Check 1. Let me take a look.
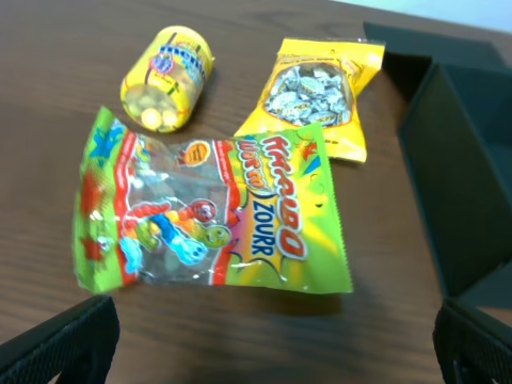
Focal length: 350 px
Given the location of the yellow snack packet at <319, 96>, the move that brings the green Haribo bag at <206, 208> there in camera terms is 86 millimeters right, 98 millimeters up and 86 millimeters forward.
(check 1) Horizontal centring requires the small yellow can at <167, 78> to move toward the right.
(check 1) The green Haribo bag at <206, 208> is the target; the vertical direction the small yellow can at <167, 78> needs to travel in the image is down.
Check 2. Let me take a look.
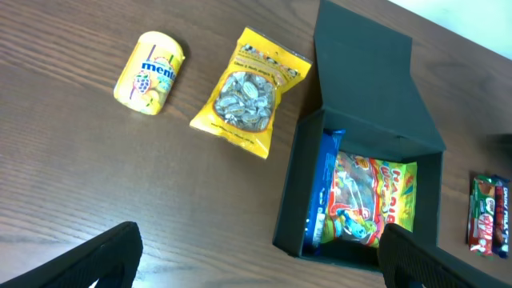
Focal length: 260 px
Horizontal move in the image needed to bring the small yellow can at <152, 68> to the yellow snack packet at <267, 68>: right.
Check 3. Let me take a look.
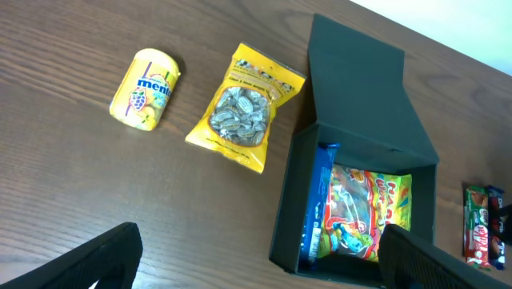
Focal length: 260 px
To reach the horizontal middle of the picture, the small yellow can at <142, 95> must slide right.
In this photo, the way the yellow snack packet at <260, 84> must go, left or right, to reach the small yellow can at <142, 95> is left.
